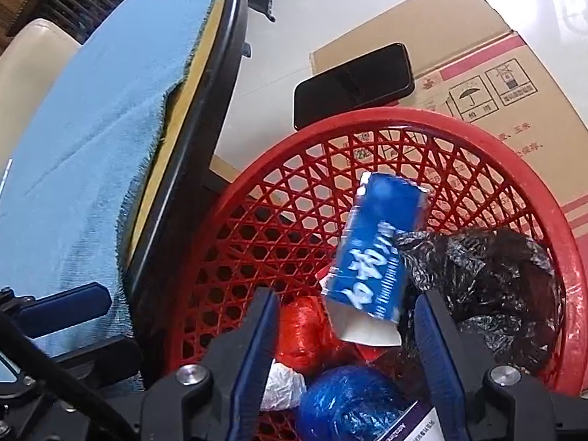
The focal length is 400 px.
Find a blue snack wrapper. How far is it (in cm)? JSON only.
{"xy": [367, 275], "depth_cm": 21.5}
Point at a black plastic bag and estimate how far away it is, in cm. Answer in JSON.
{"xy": [498, 281], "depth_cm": 16.5}
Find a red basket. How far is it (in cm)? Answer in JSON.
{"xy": [276, 225], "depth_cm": 28.0}
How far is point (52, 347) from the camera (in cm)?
21.0
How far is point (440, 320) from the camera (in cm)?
9.7
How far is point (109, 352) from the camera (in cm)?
13.3
